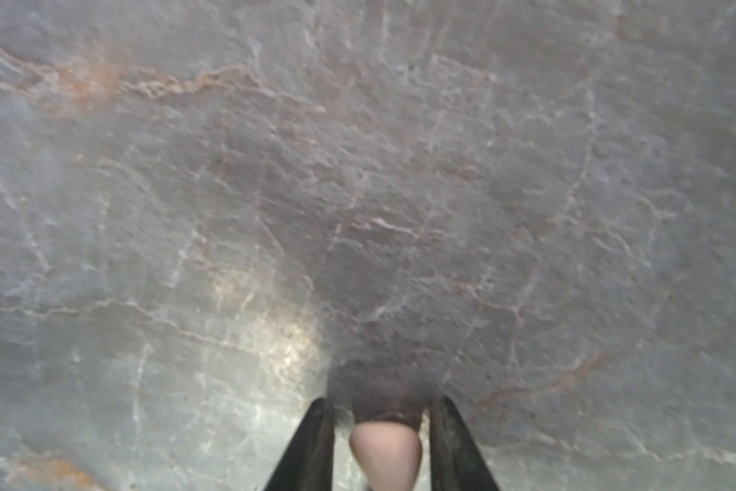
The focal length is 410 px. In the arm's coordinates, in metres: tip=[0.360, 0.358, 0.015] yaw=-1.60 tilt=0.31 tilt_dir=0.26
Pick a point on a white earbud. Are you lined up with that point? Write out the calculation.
White earbud: at (384, 443)
Going straight down, the gripper lands at: (379, 424)
Offset right in the picture ~ 0.001 m
Offset up in the picture ~ -0.001 m
Picture right, in the arm's axes = (cos(yaw), sin(yaw)) = (cos(-1.60), sin(-1.60)) = (-0.029, -1.000)
Picture up, in the arm's axes = (-sin(yaw), cos(yaw)) = (1.000, -0.029)
Move = offset right * picture right + offset up * picture up = 0.001 * (-0.029, -1.000) + (-0.001) * (1.000, -0.029) = (-0.001, -0.001) m
Goal = tip + move = (0.360, 0.358) + (-0.001, -0.001) = (0.359, 0.357) m
Distance to move = sqrt((-0.001)**2 + (-0.001)**2) = 0.001 m
Lined up (within 0.02 m)? 0.001 < 0.02, so yes
